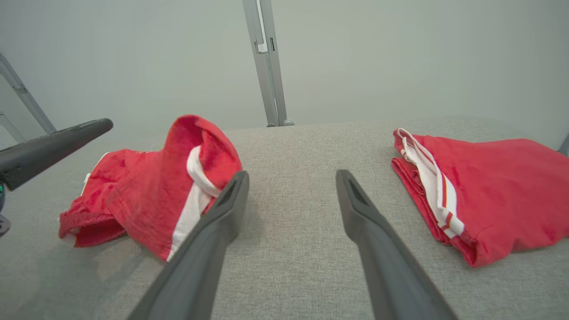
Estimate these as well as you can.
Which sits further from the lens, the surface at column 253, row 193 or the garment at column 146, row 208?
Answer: surface at column 253, row 193
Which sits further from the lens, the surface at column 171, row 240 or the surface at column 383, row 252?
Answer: surface at column 171, row 240
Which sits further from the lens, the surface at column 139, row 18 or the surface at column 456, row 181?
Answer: surface at column 139, row 18
